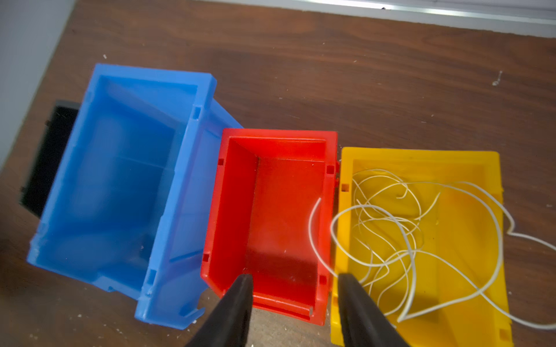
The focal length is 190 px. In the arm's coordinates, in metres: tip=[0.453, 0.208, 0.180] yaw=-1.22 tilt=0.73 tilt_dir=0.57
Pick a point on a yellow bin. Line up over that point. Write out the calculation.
Yellow bin: at (421, 153)
Spot straight below the gripper: (310, 249)
Error right in the image ≈ 0.104 m
Error up in the image ≈ 0.086 m
Image right, in the arm's axes = (cos(yaw), sin(yaw)) = (cos(-1.22), sin(-1.22)) = (0.344, -0.939)
Image up, in the arm's axes = (-sin(yaw), cos(yaw)) = (0.939, 0.344)
Move = error right × image right + error up × image up = 0.104 × (0.344, -0.939) + 0.086 × (0.939, 0.344) = (0.117, -0.068) m
New position = tip + move = (0.453, 0.208) + (0.117, -0.068) = (0.570, 0.140) m
Distance to move = √(0.117² + (-0.068)²) = 0.135 m
Lined up to begin with (within 0.02 m)? 0.135 ≥ 0.02, so no
